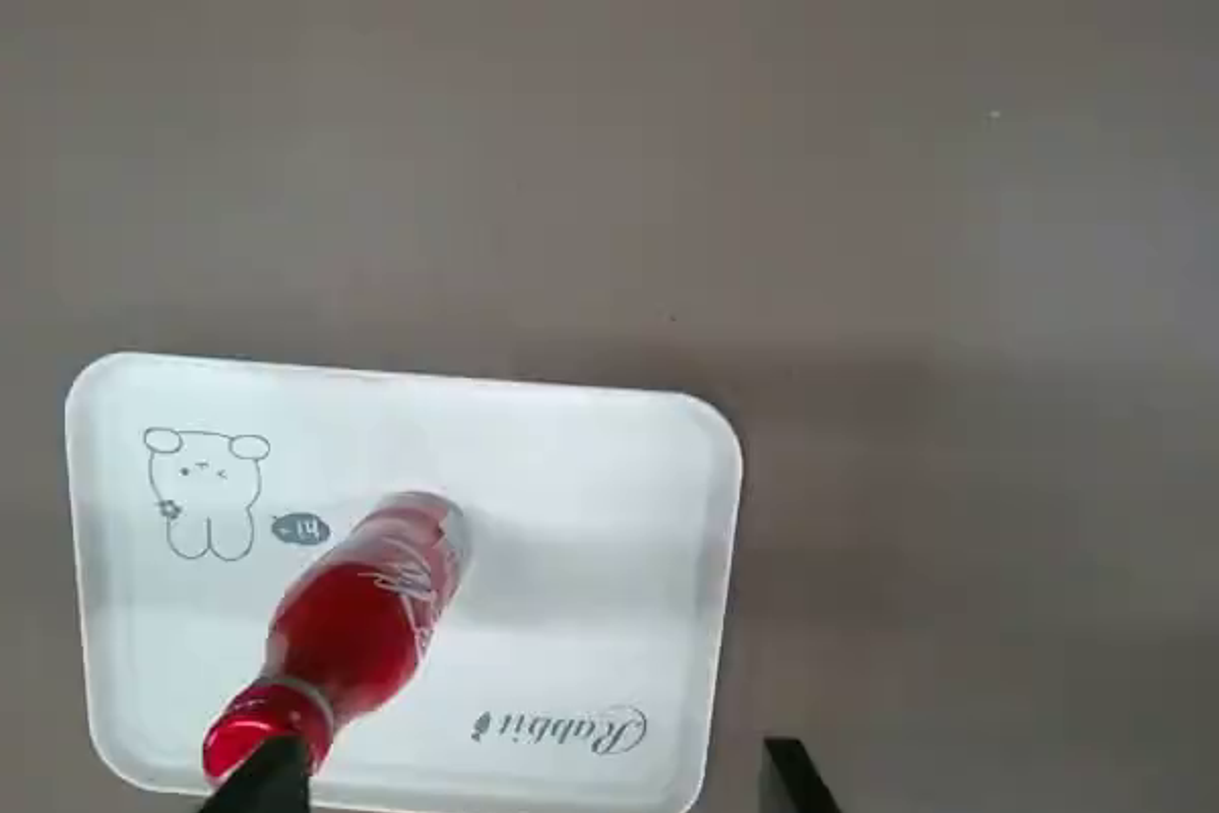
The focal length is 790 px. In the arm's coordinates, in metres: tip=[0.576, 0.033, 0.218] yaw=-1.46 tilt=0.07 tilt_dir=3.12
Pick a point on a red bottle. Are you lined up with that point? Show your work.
Red bottle: pixel (354, 620)
Spot straight below the gripper: (574, 510)
Offset right in the picture ~ -0.065 m
Offset up in the picture ~ -0.006 m
Picture right, in the arm's axes = (cos(yaw), sin(yaw)) = (cos(-1.46), sin(-1.46)) = (0.111, -0.994)
Picture up, in the arm's axes = (-sin(yaw), cos(yaw)) = (0.994, 0.111)
Move = offset right * picture right + offset up * picture up = -0.065 * (0.111, -0.994) + (-0.006) * (0.994, 0.111) = (-0.013, 0.064) m
New position = tip + move = (0.576, 0.033) + (-0.013, 0.064) = (0.563, 0.097) m
Distance to move = sqrt((-0.013)**2 + 0.064**2) = 0.065 m
Lined up (within 0.02 m)? 0.065 >= 0.02, so no
